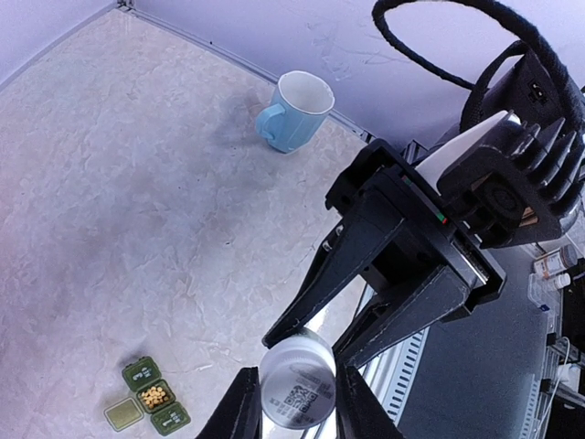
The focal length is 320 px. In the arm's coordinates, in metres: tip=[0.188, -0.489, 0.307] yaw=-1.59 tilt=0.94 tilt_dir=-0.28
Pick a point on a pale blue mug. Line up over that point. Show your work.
Pale blue mug: at (277, 121)
Spot straight below the gripper: (297, 380)
Gap right in the image ≈ 0.053 m (as if seen from straight overhead; perspective puts the point's pixel left of the landing spot)
Gap up in the image ≈ 0.308 m
Image right, in the arm's axes = (cos(yaw), sin(yaw)) = (cos(-1.59), sin(-1.59)) = (-0.019, -1.000)
Image up, in the arm's axes = (-sin(yaw), cos(yaw)) = (1.000, -0.019)
Move = gap right × image right + gap up × image up = 0.053 × (-0.019, -1.000) + 0.308 × (1.000, -0.019) = (0.307, -0.059) m
New position = tip + move = (0.188, -0.489) + (0.307, -0.059) = (0.495, -0.548) m
Distance to move = √(0.307² + (-0.059)²) = 0.313 m
Already lined up (within 0.02 m)? 0.313 ≥ 0.02, so no
